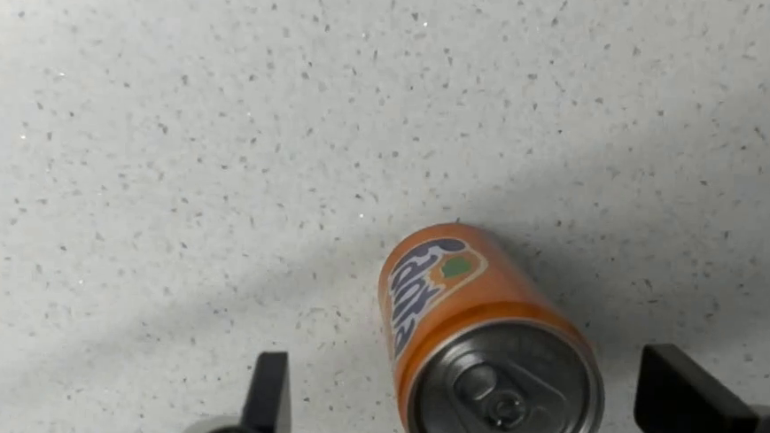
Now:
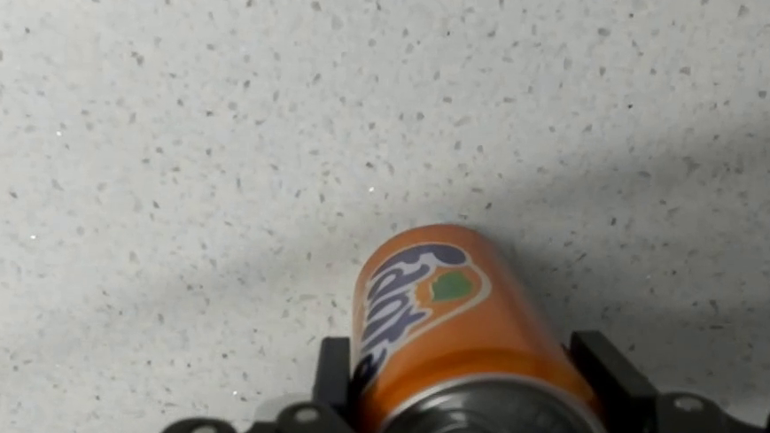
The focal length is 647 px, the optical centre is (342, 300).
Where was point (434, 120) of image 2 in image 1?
[406, 156]
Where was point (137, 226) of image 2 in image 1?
[169, 264]
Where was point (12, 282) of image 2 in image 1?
[64, 322]
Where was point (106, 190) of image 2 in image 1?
[142, 237]
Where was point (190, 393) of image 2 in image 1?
[220, 403]
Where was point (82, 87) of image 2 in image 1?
[118, 155]
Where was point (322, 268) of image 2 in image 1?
[326, 285]
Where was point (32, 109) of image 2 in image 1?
[77, 176]
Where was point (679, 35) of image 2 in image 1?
[590, 74]
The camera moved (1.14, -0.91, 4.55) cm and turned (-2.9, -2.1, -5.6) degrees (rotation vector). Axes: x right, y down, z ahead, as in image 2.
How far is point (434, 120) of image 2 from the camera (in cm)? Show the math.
Match in image 1: (406, 156)
Lens distortion: small
With the camera's turn undone = (406, 156) rotated by (2.9, 2.1, 5.6) degrees = (447, 129)
Parallax in x = 447 - 434 = 13 px
Pixels from centre = 447 - 342 = 105 px
Depth = (focal length * move right - pixels from centre * move ahead) / parallax = (647 * 1.14 - 105 * 4.55) / 13 = (737.58 - 477.75) / 13 = 259.83 / 13 = 20.0 cm
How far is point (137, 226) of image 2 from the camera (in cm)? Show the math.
Match in image 1: (169, 264)
Lens distortion: small
With the camera's turn undone = (169, 264) rotated by (2.9, 2.1, 5.6) degrees = (199, 216)
Parallax in x = 199 - 137 = 62 px
Pixels from centre = 199 - 342 = -143 px
Depth = (focal length * move right - pixels from centre * move ahead) / parallax = (647 * 1.14 - (-143) * 4.55) / 62 = (737.58 - (-650.65)) / 62 = 1388.23 / 62 = 22.4 cm
